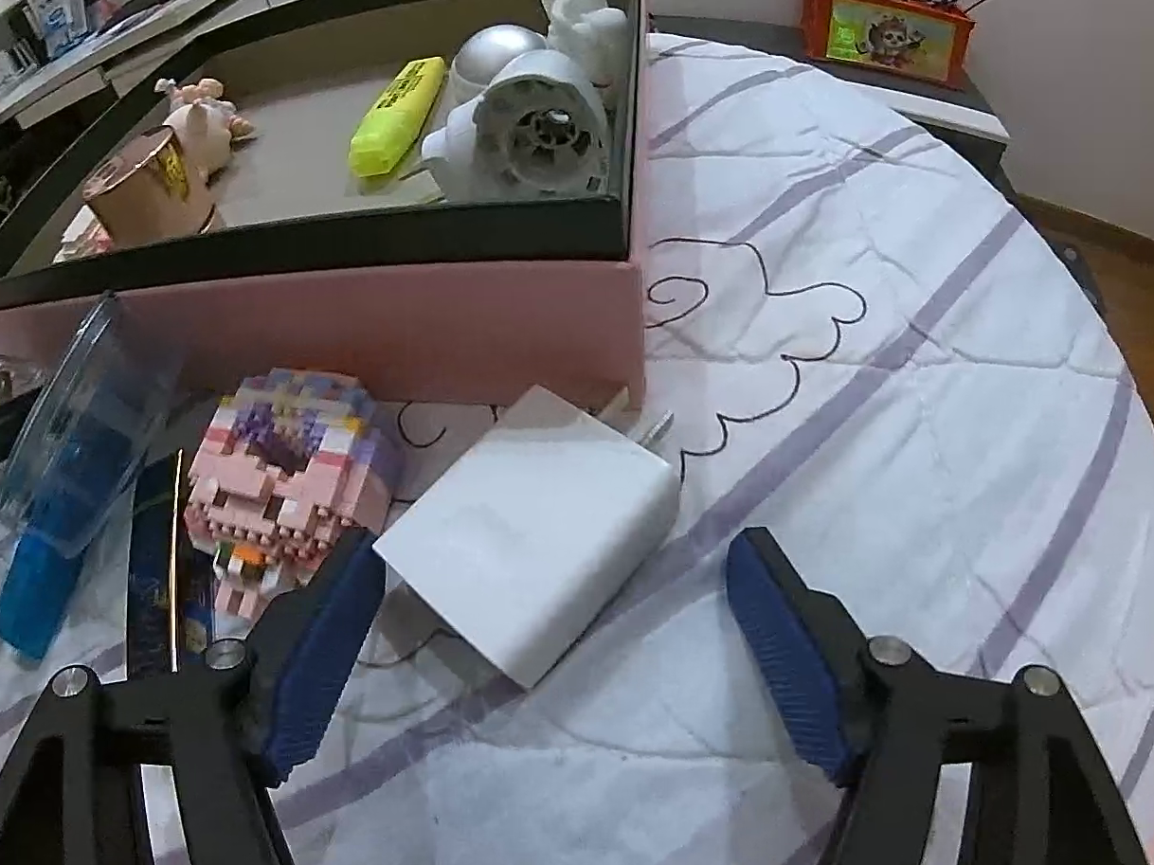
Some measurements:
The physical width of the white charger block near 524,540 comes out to 5 centimetres.
